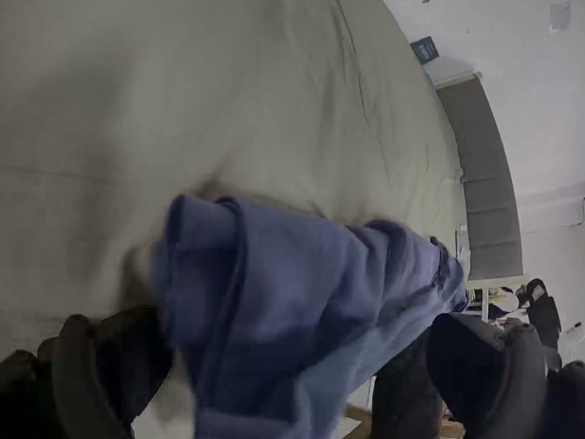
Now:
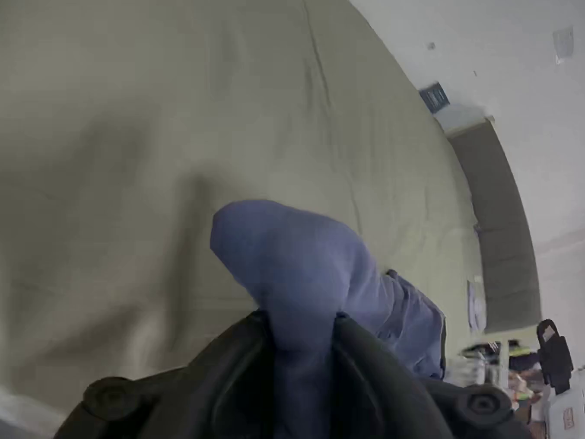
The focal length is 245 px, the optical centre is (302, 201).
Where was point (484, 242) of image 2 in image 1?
[468, 193]
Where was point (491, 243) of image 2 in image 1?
[475, 195]
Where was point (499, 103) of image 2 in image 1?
[489, 63]
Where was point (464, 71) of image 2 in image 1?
[460, 23]
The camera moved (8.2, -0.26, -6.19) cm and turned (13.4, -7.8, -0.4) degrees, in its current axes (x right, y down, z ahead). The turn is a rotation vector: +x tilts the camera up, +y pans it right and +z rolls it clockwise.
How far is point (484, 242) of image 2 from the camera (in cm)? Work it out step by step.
Same point in image 1: (468, 193)
Lens distortion: too large to triangulate
Depth ~ 97.2 cm
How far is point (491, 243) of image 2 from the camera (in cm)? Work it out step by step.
Same point in image 1: (475, 195)
Lens distortion: too large to triangulate
Depth ~ 94.4 cm
